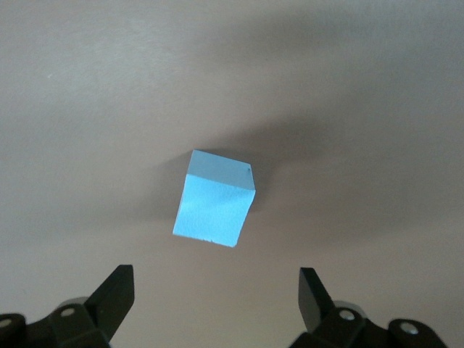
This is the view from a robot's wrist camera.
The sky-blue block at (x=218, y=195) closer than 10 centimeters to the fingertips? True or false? True.
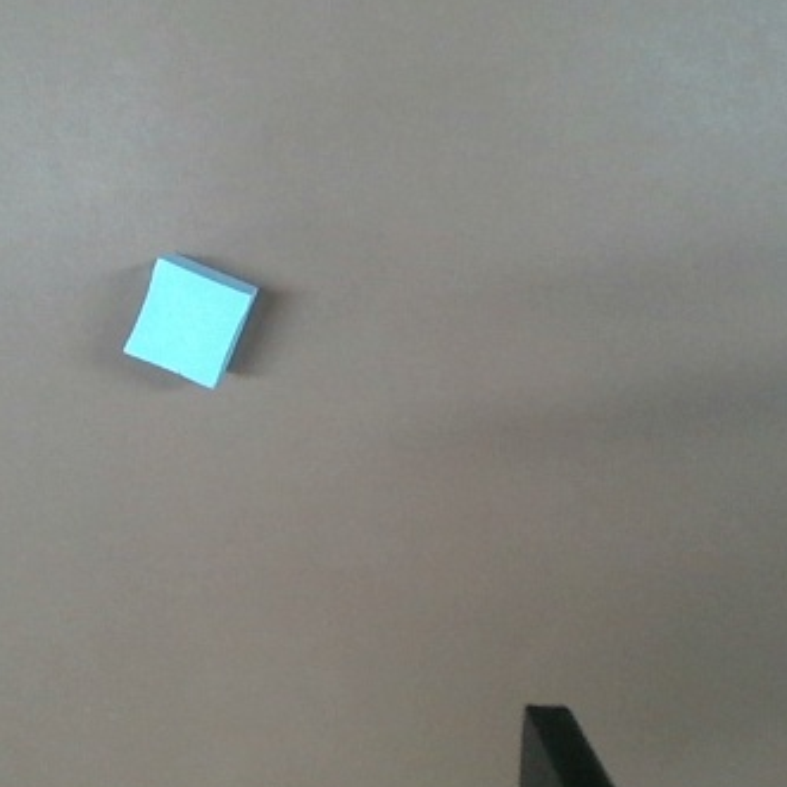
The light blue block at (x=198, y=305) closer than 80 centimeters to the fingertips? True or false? True.
